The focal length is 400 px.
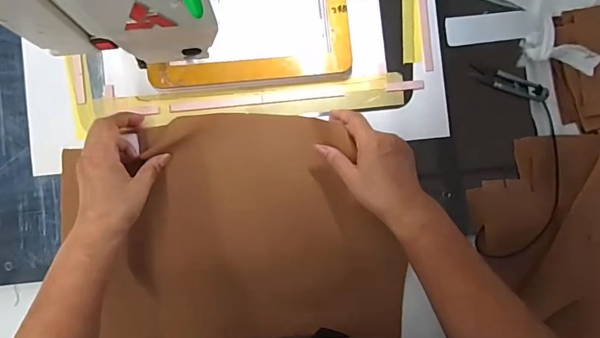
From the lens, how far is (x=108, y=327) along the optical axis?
46.0 cm

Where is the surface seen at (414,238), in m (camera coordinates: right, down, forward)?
(0.115, 0.070, 0.406)

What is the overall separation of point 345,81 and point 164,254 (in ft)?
0.99

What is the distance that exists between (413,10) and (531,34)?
152mm

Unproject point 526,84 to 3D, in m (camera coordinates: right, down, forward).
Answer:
(0.290, -0.109, 0.525)

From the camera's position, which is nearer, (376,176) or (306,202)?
(376,176)

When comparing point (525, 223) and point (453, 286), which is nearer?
point (453, 286)

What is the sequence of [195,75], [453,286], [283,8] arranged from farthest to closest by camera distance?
[283,8] → [195,75] → [453,286]

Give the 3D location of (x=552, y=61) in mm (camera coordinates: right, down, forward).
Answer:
(333, -142, 541)

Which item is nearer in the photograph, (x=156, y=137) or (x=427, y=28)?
(x=156, y=137)

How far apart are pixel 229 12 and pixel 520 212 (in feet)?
1.43

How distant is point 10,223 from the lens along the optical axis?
0.45 meters

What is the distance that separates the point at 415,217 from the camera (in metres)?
0.41

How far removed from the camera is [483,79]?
0.52 meters

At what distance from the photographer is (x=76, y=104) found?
0.46 m

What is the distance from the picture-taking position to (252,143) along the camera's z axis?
482 millimetres

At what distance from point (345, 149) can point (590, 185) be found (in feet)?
1.08

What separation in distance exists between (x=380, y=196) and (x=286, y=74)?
0.581 ft

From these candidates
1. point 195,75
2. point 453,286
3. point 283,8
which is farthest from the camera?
point 283,8

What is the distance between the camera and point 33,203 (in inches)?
18.02

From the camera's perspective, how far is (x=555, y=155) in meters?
0.52

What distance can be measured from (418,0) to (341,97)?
0.16m

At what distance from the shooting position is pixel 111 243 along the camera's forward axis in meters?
0.39
